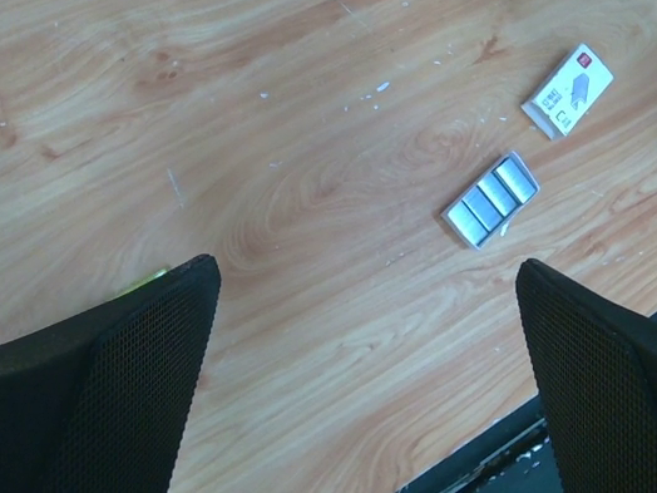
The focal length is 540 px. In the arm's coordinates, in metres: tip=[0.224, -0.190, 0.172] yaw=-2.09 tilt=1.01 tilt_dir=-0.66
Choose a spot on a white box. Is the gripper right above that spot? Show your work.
White box: at (563, 98)
Where the gripper would land: (306, 261)
Error right in the image ≈ 0.152 m
Error up in the image ≈ 0.102 m
Image right, in the arm's axes = (cos(yaw), sin(yaw)) = (cos(-2.09), sin(-2.09)) = (-0.496, -0.868)
Image up, in the arm's axes = (-sin(yaw), cos(yaw)) = (0.868, -0.496)
Move = error right × image right + error up × image up = 0.152 × (-0.496, -0.868) + 0.102 × (0.868, -0.496) = (0.013, -0.183) m
Target = tip + move = (0.224, -0.190) + (0.013, -0.183) = (0.237, -0.373) m
Length of the move = √(0.013² + (-0.183)²) = 0.183 m
Lined up (within 0.02 m)? 0.183 ≥ 0.02, so no
